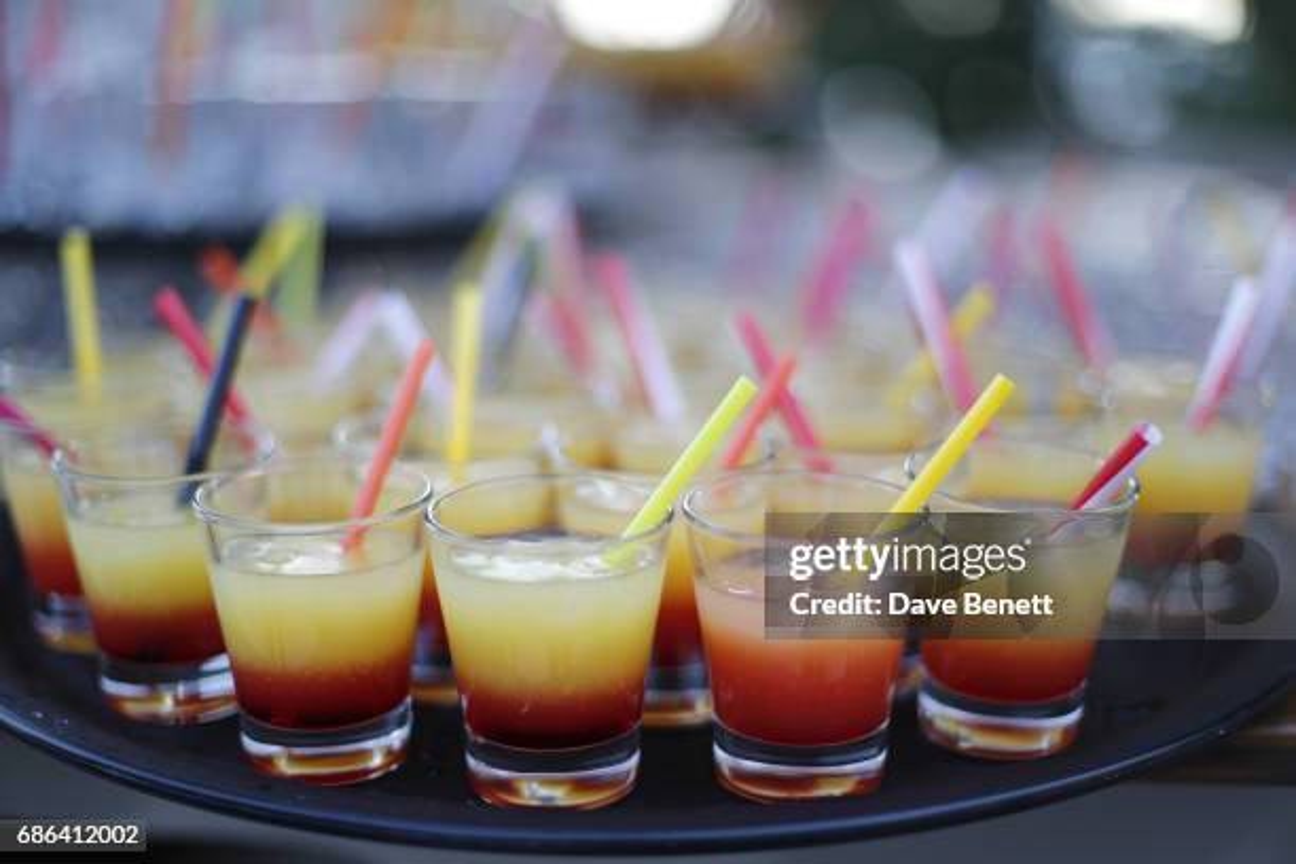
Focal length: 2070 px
- the glass rim at [547, 481] real-world length: 6.8 cm
- depth at the shot glass at [547, 636]: 55.3 cm
- the yellow straw at [464, 378] width across: 0.6 cm
- the shot glass at [547, 636] maximum length: 8.8 cm
- the red straw at [390, 437] camera range: 58.7 cm
- the red straw at [390, 437] aperture needed: 0.5 cm
- the blue straw at [219, 388] width, estimated: 0.5 cm
